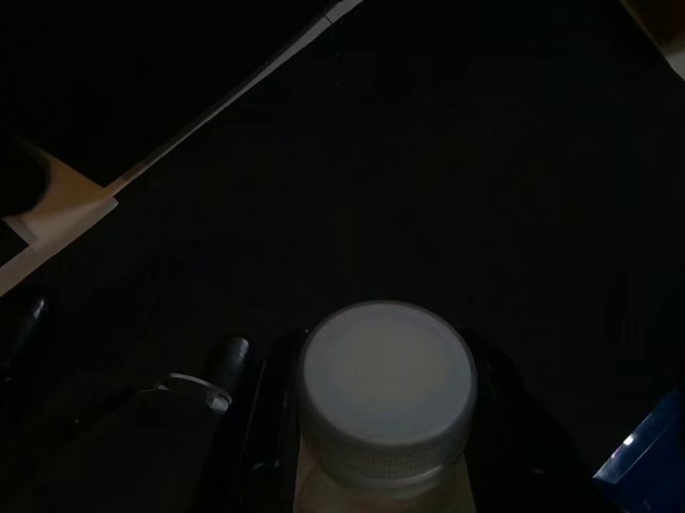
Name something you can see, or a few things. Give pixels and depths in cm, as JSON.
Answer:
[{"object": "white-capped bottle", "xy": [385, 389], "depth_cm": 7.8}]

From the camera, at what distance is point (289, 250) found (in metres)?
0.591

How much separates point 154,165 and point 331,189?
0.240 metres

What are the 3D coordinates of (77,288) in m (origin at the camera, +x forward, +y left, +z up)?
(0.551, 0.334, -0.045)

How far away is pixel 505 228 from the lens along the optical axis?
0.613 meters

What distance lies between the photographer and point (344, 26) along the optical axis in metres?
0.628

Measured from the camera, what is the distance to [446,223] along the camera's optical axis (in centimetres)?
60.9

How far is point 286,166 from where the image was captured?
603 millimetres

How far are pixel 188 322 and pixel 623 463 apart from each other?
57.5 centimetres

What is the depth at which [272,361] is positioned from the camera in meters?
0.089

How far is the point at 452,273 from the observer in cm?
60.1

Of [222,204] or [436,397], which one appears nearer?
[436,397]

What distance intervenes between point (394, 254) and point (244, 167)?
0.783 feet

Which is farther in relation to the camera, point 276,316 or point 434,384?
point 276,316

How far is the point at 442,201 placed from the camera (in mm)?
612

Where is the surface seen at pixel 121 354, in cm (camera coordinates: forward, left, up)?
(55.0, 27.8, -12.9)
